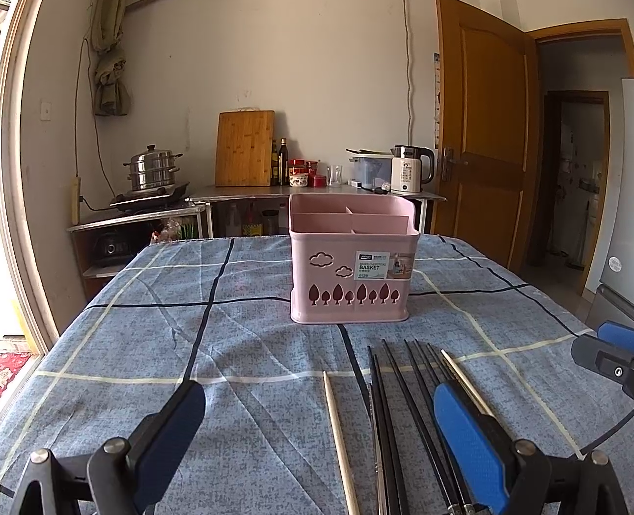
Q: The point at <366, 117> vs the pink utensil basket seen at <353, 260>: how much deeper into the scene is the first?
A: Something like 52.1 in.
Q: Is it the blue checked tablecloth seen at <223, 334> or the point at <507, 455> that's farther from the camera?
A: The blue checked tablecloth seen at <223, 334> is the more distant one.
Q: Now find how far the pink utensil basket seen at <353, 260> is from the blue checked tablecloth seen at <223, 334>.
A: I get 6.6 in.
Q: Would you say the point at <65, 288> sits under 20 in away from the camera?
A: No.
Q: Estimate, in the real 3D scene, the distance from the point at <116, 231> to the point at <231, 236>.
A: Roughly 24.9 in.
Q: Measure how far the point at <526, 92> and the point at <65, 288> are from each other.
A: That's roughly 109.1 in.
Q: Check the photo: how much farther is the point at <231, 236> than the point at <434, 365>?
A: 52.2 in, approximately.
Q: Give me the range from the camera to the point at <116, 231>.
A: Close to 51.3 in.
